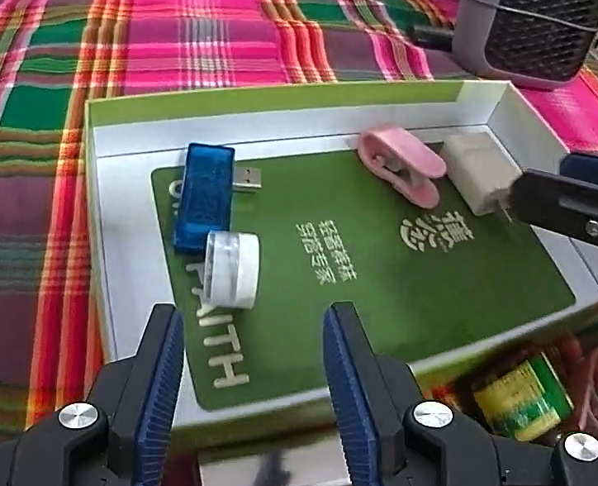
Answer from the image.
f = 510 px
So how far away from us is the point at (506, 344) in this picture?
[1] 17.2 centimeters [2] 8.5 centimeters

1

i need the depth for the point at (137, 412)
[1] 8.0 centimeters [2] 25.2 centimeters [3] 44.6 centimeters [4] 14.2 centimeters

1

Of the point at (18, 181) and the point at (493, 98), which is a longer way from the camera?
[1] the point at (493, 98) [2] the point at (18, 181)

1

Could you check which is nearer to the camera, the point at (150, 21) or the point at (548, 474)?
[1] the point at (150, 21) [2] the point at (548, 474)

2

